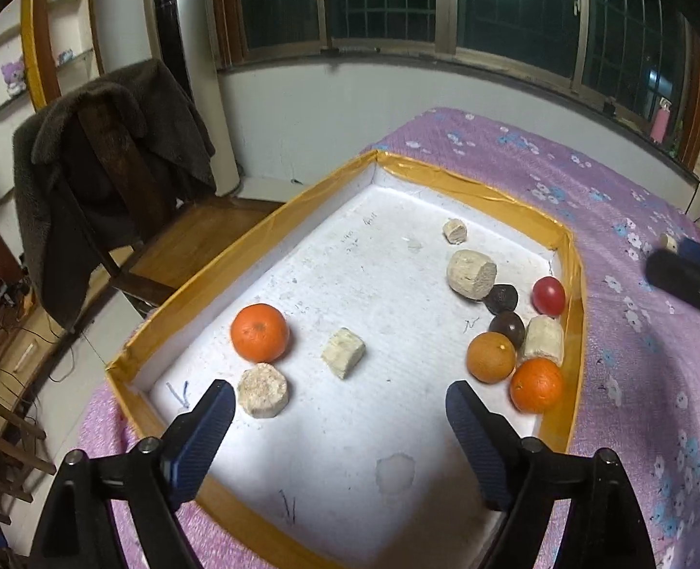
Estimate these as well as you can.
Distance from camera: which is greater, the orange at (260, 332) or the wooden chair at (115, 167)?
The wooden chair.
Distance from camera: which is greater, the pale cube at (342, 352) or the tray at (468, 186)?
The tray.
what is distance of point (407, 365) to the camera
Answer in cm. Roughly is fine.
17 cm.
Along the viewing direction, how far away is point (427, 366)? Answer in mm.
171 mm.
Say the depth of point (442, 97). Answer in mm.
1070 mm.
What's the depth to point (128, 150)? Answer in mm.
551 mm.
